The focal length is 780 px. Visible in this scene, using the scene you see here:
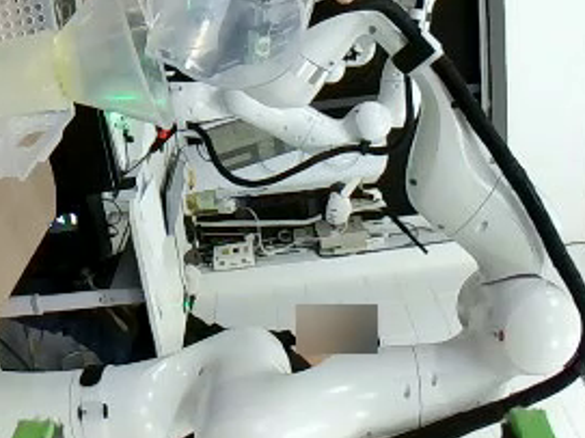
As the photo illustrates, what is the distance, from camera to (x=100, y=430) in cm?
82.4

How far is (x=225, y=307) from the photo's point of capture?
15.243 ft

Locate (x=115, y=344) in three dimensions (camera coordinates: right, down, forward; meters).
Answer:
(-0.597, 0.423, 2.573)

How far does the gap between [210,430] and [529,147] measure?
14.633ft

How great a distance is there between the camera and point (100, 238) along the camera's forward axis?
2807 mm

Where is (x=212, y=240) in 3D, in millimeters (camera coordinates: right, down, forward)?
(-520, 141, 5077)

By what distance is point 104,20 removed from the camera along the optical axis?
0.392 m

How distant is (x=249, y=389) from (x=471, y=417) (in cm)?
24.9

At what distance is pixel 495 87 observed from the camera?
482.7cm

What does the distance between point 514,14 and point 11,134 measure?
4374 millimetres

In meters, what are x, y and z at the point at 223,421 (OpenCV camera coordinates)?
(-0.070, 0.206, 0.775)

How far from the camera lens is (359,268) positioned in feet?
15.949

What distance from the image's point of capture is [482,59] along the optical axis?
16.191 feet

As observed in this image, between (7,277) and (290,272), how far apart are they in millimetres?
4154

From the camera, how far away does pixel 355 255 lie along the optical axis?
4.995 m

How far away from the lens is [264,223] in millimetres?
4956

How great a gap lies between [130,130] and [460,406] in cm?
133.1
